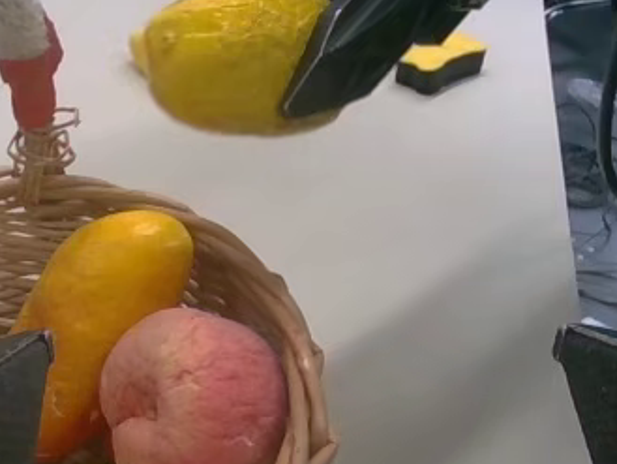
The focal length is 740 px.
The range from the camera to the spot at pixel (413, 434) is 32.2 centimetres.
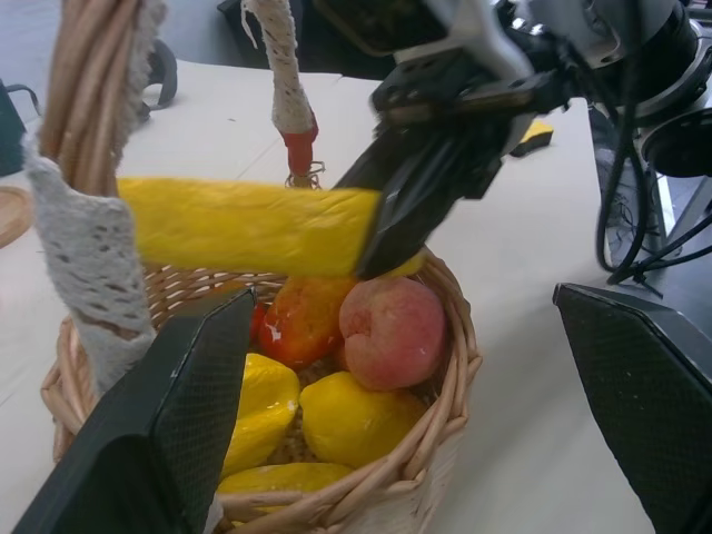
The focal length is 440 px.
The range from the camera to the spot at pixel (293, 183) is 24.8 centimetres.
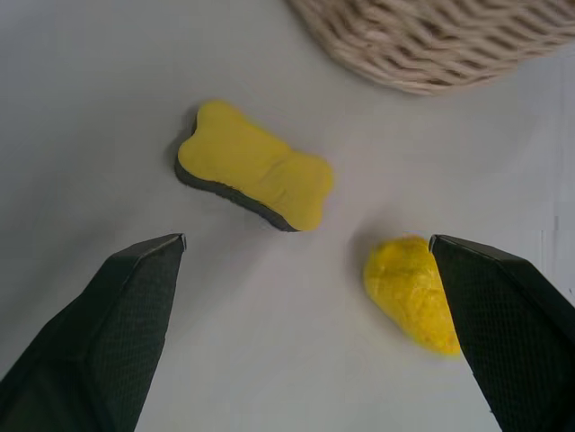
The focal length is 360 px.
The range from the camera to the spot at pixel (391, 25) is 15.7 centimetres.
